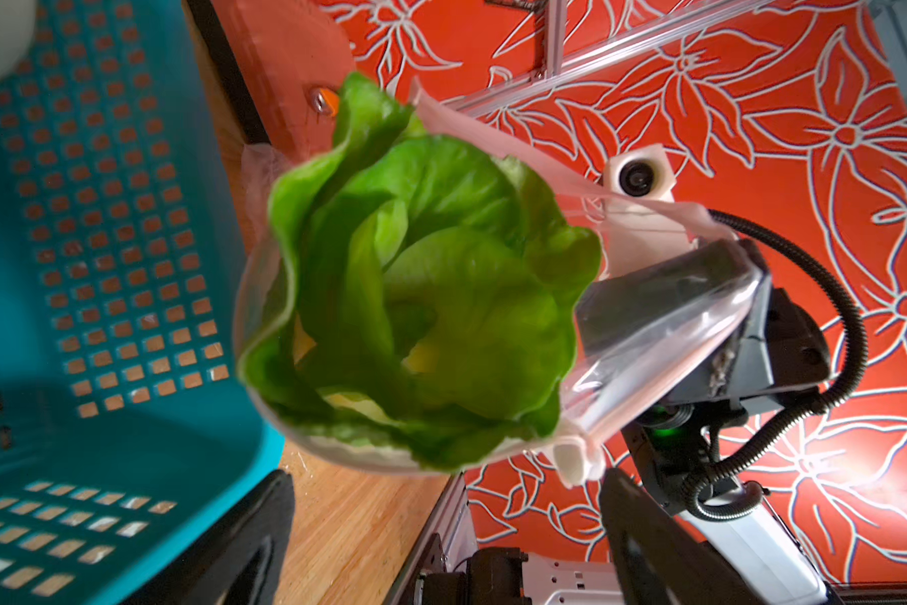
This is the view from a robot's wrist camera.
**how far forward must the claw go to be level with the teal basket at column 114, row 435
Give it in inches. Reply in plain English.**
Still 2.1 inches.

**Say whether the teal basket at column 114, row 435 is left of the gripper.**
yes

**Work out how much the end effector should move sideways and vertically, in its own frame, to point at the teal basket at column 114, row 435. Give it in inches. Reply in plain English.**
You'd move 6.2 inches to the left and 1.7 inches down.

